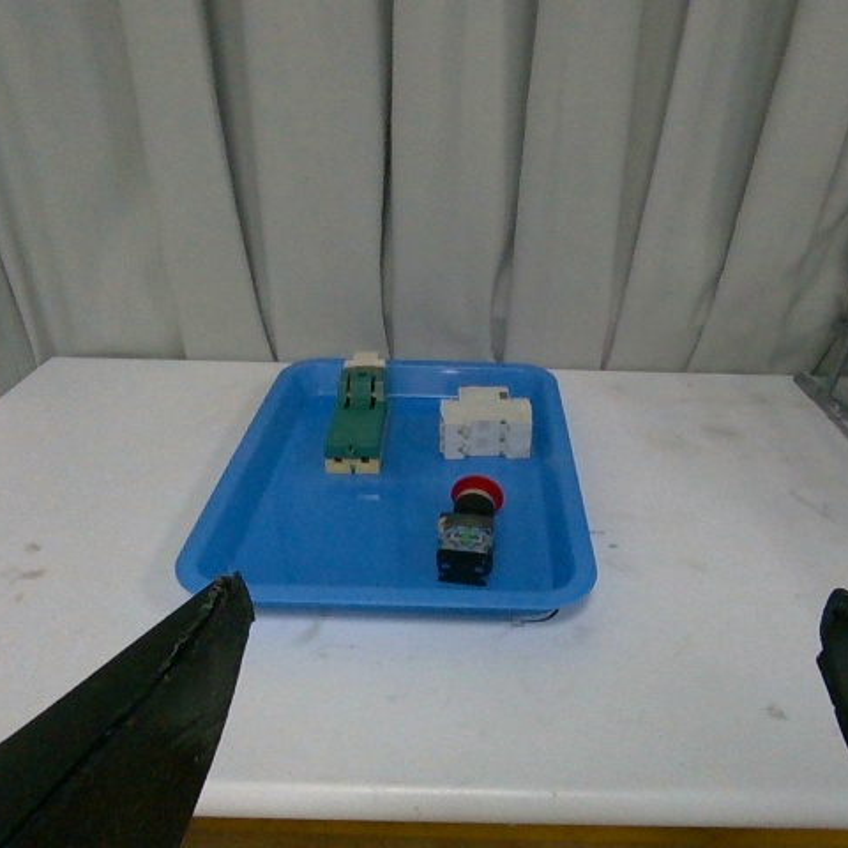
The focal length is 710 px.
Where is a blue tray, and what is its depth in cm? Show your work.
Position in the image: (317, 539)
Edges: (221, 479), (579, 493)
Apparent span = √((579 - 221)² + (493 - 479)²) = 358 px
Physical span ≈ 25.8 cm
Depth = focal length · physical span / apparent span = 710 · 25.8 / 358 = 51.2 cm
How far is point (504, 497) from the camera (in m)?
0.548
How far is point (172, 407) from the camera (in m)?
0.667
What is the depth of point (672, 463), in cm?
59.8
